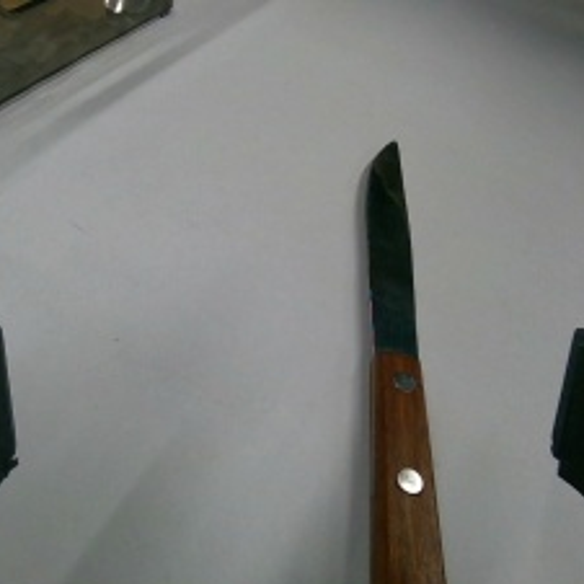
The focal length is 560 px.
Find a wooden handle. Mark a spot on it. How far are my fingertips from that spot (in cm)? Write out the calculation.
Where the fingertips would meet: at (280, 347), depth ≈ 11.4 cm
Wooden handle: at (399, 580), depth ≈ 11.4 cm
Forward = object depth − fingertip depth = 11.4 − 11.4 = 0.0 cm
Right of the fingertips ≈ 2.4 cm
Down from the fingertips ≈ 4.8 cm
Straight-line distance = √(forward² + right² + down²) = √(0.0² + 2.4² + 4.8²) = 5.4 cm
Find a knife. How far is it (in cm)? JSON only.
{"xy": [404, 520], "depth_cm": 12.2}
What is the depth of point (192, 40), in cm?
26.8
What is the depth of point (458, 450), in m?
0.15
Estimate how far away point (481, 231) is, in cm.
20.5
